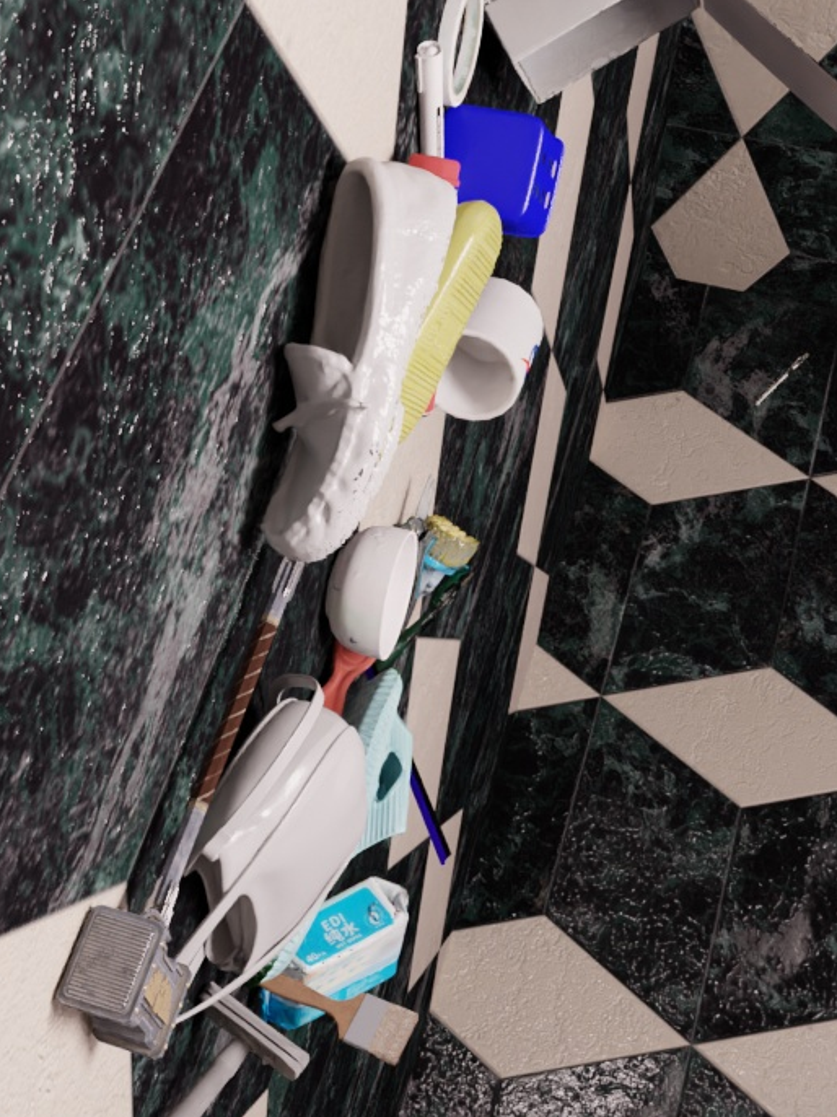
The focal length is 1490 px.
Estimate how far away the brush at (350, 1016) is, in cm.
117.6
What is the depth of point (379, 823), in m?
1.133
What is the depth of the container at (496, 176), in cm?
119.2
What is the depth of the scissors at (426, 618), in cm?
146.6
